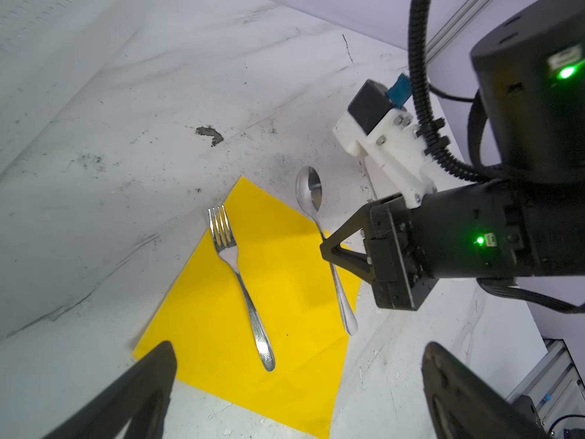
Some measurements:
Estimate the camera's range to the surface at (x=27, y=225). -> ~0.211 meters
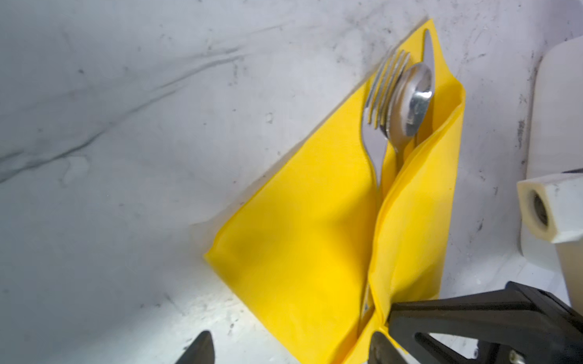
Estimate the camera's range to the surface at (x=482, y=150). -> ~0.234 meters
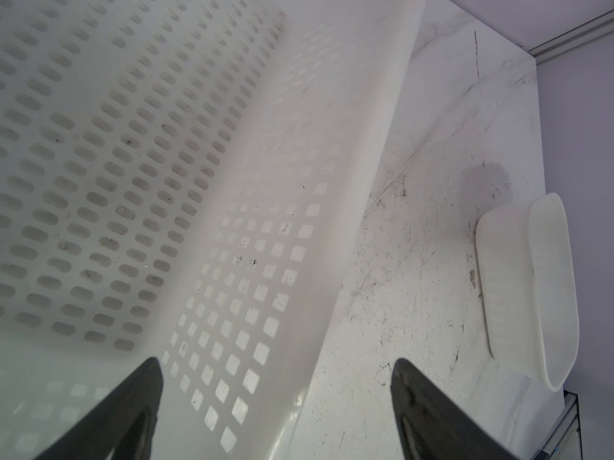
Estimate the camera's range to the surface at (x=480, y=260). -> ~0.408 meters
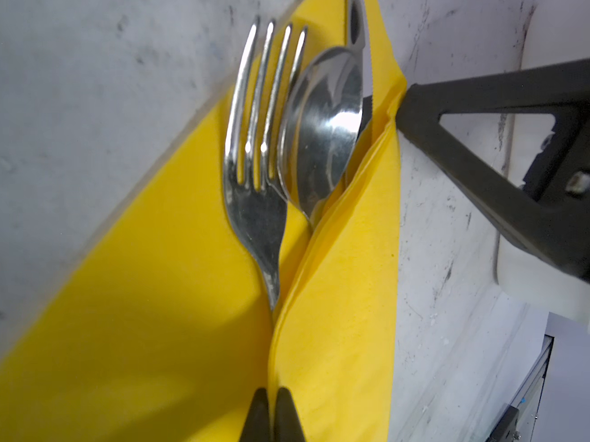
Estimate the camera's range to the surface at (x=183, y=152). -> ~0.075 meters
